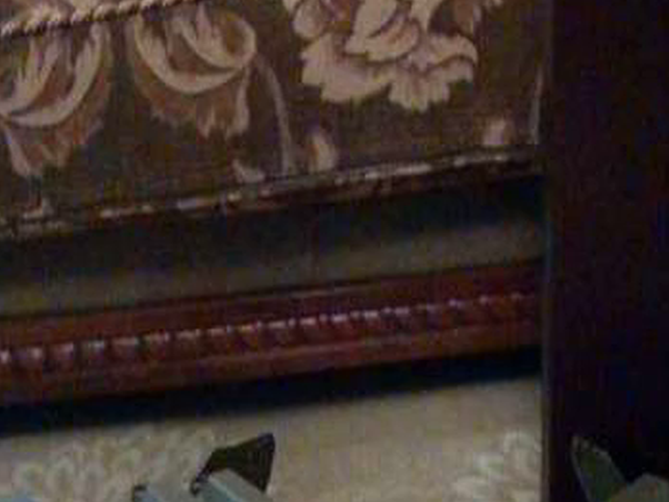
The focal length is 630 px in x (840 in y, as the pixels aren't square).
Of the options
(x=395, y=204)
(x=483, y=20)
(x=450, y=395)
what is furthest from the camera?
(x=450, y=395)

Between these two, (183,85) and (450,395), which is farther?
(450,395)

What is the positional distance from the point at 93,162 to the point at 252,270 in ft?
0.70

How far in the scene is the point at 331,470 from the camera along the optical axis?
0.79m

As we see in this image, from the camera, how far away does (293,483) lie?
30.45 inches

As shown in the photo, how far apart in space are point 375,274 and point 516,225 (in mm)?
185

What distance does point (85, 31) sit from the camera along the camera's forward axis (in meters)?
0.67

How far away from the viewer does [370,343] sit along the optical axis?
0.80m

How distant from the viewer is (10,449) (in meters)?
0.91

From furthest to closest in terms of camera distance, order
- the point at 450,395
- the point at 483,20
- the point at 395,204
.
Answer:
the point at 450,395, the point at 395,204, the point at 483,20

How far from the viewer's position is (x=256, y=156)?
2.204 ft

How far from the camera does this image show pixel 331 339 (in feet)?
2.63

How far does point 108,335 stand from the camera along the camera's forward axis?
0.82 m

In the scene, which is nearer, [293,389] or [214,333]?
[214,333]

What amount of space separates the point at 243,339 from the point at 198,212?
0.549 ft

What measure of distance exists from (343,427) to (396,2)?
0.43m

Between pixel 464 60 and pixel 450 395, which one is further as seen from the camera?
pixel 450 395

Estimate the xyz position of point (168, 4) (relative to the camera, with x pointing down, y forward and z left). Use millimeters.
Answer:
(-192, 665, 172)

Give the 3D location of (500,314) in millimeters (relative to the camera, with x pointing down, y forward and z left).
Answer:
(62, 796, -217)

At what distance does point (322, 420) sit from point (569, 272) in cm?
52.8

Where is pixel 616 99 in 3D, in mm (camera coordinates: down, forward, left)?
(-71, 374, -176)

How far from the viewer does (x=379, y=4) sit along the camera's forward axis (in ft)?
2.14

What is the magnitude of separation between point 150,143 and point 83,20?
0.12 m
